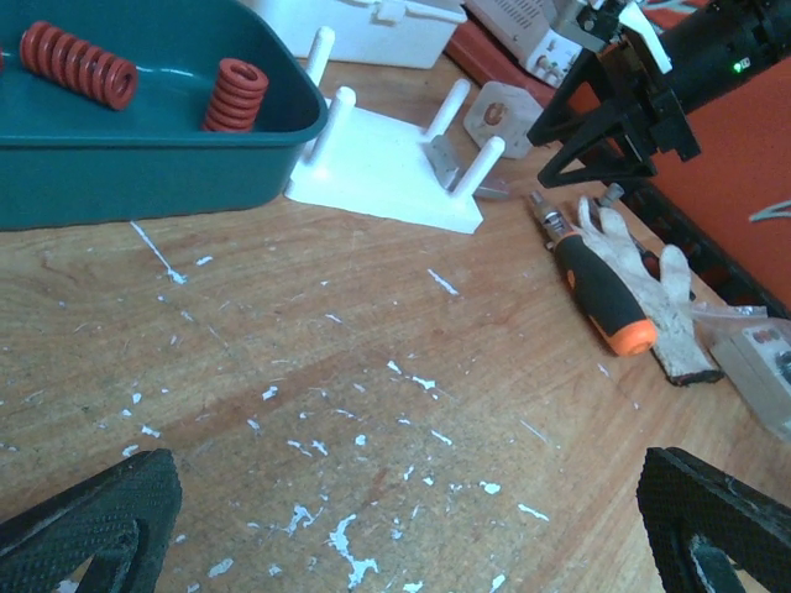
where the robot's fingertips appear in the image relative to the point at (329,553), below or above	Above.
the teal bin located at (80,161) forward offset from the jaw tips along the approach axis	135 millimetres.
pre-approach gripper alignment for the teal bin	Left: 139 millimetres, then up: 38 millimetres.
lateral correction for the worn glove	Right.
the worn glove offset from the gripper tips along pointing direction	337 millimetres.
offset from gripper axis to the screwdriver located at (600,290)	Right: 152 millimetres, then down: 85 millimetres.
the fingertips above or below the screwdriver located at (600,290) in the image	Below.
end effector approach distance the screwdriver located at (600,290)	278 millimetres.
